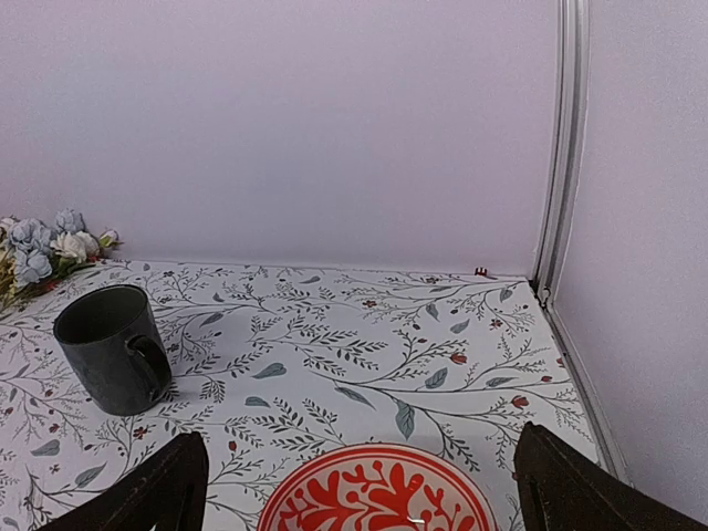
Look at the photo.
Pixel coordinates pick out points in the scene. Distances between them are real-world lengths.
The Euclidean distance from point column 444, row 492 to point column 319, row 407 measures 13.9 cm.
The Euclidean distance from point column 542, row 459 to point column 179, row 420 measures 28.3 cm.
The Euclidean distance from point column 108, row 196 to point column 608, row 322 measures 71.8 cm.
